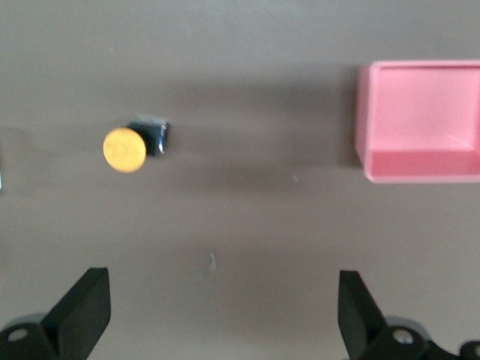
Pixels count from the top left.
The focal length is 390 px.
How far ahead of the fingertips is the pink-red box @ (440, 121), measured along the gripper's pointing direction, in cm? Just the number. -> 25.8
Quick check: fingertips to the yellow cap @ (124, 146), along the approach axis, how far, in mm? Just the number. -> 185
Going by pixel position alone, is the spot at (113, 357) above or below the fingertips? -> below
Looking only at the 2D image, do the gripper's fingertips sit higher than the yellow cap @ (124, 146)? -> no
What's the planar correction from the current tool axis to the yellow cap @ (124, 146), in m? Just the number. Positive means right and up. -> [-0.101, 0.032]
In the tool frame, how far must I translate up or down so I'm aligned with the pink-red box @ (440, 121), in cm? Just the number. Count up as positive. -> 4.8
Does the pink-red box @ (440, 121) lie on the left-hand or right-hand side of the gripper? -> right
